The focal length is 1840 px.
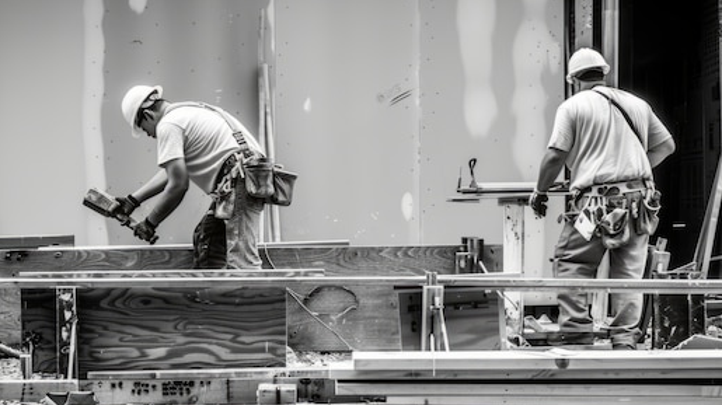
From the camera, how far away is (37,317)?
314 inches

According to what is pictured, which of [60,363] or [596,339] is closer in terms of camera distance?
[60,363]

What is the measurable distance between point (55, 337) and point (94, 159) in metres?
7.90

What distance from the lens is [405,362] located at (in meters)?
6.87

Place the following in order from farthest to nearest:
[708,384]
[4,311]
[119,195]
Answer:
[119,195]
[4,311]
[708,384]

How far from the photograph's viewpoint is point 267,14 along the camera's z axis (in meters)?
16.0

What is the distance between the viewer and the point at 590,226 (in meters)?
11.3

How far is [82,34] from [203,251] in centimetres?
418

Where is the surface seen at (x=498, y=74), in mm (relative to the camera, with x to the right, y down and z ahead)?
(1235, -1147, 16524)

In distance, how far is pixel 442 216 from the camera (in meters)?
16.4

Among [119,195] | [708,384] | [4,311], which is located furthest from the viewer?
[119,195]

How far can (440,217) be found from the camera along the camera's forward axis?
53.9ft

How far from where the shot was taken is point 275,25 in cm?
1602

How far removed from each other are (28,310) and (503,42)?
919 centimetres

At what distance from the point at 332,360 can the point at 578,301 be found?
204cm

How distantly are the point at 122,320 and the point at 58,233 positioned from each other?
7871 millimetres

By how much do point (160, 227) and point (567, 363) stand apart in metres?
9.39

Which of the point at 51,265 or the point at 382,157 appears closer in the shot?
the point at 51,265

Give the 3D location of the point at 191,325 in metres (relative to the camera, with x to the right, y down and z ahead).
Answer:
(-0.74, 0.54, 8.04)

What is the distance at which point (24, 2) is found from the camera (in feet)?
50.6

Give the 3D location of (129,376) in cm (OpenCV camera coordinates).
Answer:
(-96, 72, 765)

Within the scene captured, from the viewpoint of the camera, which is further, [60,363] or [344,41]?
[344,41]

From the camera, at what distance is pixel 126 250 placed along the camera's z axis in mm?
11929
